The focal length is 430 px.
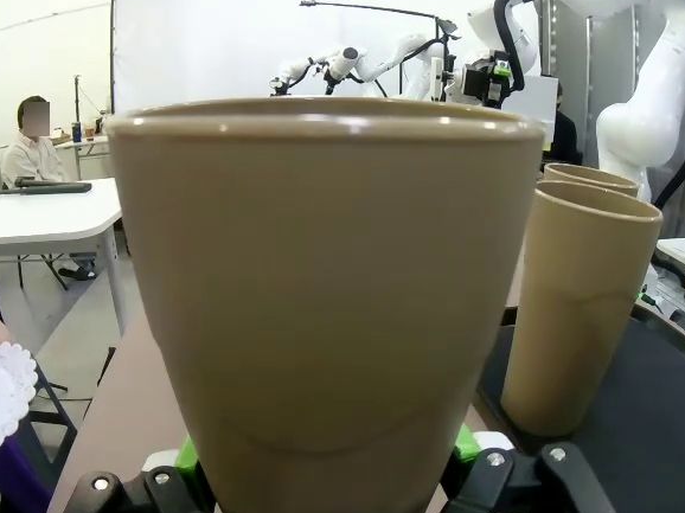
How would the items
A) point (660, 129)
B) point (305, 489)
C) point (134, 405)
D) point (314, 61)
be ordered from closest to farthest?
point (305, 489) < point (134, 405) < point (660, 129) < point (314, 61)

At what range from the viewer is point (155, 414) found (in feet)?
0.882

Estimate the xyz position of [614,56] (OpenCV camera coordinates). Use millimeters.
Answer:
(2318, -1694, 2850)

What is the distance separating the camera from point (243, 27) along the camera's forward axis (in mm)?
2760

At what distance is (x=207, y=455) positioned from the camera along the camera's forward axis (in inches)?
3.25

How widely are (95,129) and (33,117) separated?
67.82 inches

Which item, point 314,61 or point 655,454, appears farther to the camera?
point 314,61

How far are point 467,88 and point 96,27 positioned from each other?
4743 millimetres

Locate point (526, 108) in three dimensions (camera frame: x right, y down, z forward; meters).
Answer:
(0.961, -0.768, 2.008)

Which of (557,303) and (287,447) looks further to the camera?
(557,303)

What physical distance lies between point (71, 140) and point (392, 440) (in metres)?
3.727

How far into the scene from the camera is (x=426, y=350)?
6.4cm

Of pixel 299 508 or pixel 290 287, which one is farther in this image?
pixel 299 508

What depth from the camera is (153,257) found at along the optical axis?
0.197 feet

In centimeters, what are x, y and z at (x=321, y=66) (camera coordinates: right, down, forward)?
(-10.6, -101.4, 214.9)

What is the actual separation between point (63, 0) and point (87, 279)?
3.544m

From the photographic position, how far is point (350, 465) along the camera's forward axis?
0.241 ft

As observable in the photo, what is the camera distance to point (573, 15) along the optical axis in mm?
3250

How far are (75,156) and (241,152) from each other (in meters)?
3.658

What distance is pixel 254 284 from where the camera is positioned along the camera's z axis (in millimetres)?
56

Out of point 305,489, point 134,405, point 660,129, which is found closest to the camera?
point 305,489

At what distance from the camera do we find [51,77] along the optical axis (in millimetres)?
3678

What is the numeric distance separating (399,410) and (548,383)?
21.3 centimetres
